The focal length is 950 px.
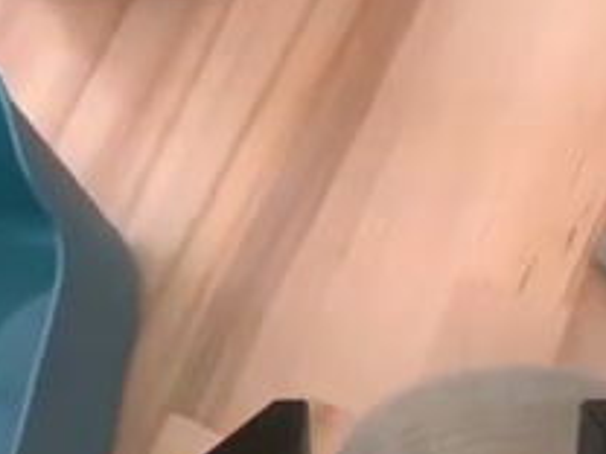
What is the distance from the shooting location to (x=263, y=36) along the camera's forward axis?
0.441 m

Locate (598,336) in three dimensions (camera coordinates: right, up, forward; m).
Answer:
(0.107, -0.039, 0.333)

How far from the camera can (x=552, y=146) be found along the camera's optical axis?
1.215 ft

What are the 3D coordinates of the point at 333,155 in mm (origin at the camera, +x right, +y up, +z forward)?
(13, 30, 402)

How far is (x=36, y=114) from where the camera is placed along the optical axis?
0.467m

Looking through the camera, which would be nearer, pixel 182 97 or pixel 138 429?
pixel 138 429

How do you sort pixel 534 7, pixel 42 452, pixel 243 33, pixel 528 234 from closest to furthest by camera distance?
pixel 42 452
pixel 528 234
pixel 534 7
pixel 243 33

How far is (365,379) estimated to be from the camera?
1.168ft

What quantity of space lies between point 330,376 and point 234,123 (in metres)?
0.128

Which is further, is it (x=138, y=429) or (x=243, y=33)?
(x=243, y=33)

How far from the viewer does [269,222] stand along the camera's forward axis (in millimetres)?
398

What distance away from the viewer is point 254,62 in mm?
436

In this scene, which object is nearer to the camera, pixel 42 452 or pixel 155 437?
pixel 42 452

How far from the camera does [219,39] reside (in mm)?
449

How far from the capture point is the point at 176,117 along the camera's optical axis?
0.438 metres

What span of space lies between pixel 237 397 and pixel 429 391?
97mm

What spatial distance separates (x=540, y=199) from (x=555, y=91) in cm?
4.8

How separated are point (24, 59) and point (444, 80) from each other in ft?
0.711

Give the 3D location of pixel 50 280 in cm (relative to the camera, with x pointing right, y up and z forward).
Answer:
(-11.0, -2.4, 42.0)

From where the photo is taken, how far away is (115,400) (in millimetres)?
377

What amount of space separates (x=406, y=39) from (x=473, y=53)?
3.2cm

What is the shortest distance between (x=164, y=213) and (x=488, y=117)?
0.475ft

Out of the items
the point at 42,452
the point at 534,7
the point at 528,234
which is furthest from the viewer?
the point at 534,7
